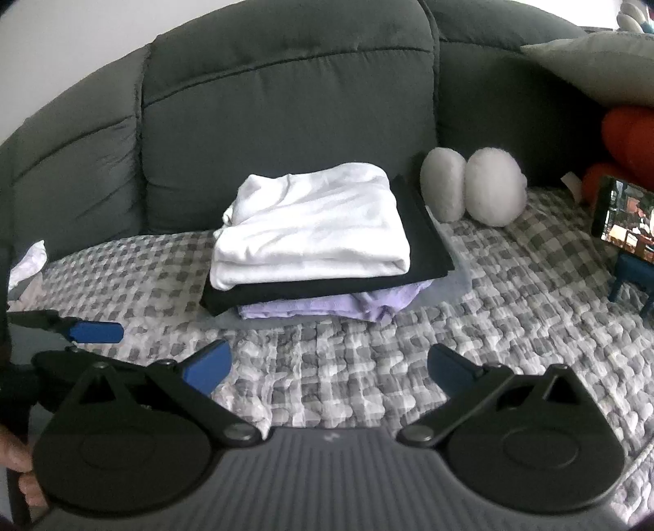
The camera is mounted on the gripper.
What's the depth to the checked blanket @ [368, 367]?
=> About 26 centimeters.
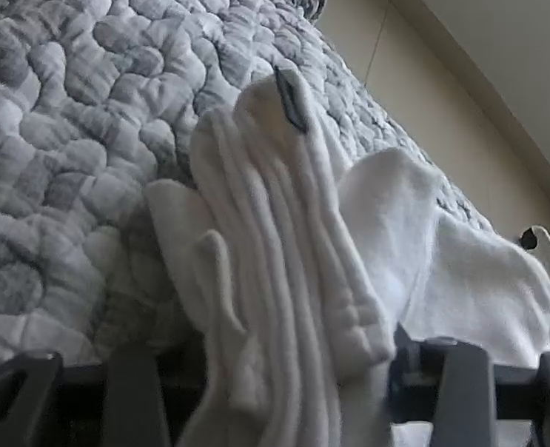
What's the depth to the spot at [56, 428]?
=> About 8 centimeters.
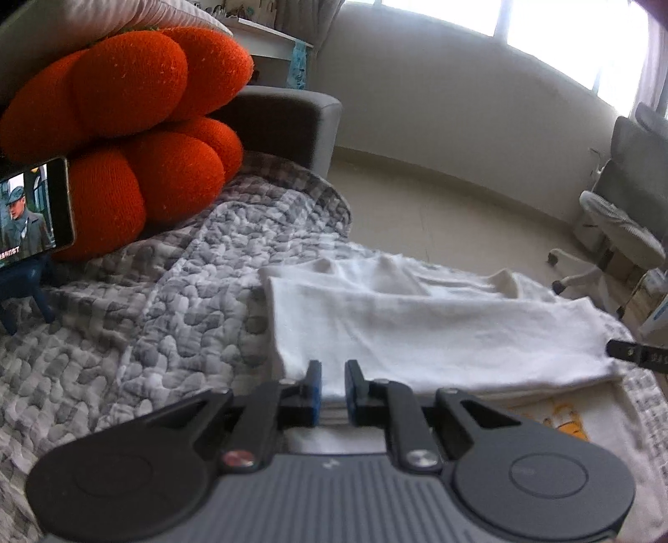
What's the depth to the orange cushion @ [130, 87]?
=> About 19 centimeters.
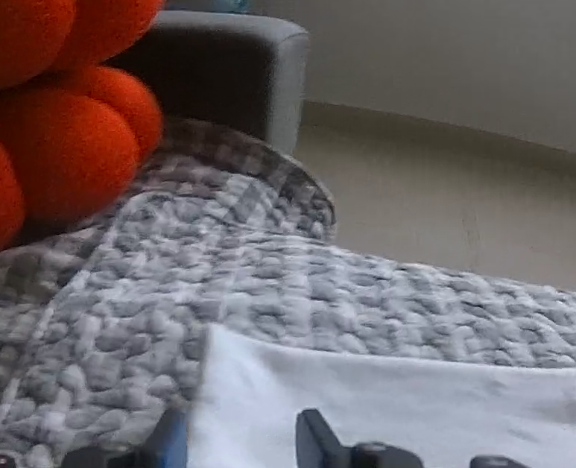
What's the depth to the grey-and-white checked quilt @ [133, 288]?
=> About 33 centimeters.
